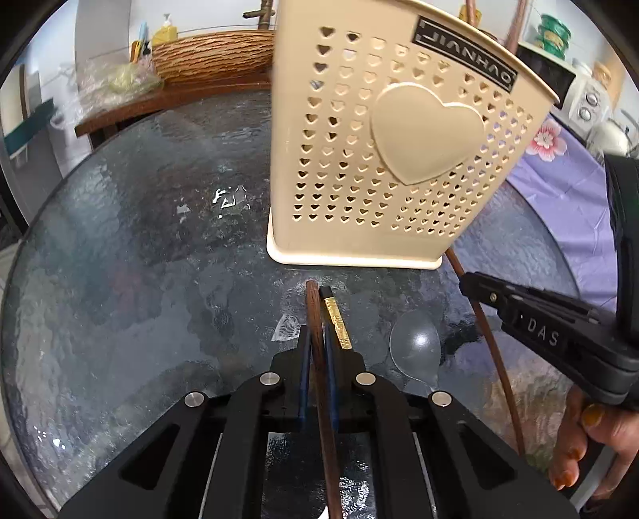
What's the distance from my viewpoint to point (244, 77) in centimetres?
46.8
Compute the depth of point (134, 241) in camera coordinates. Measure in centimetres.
14.8
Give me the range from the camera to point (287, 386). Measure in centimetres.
7.7
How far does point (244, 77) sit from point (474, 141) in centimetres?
63.8
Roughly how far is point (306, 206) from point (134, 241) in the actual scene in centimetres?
13.8
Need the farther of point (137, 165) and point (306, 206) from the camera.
point (137, 165)
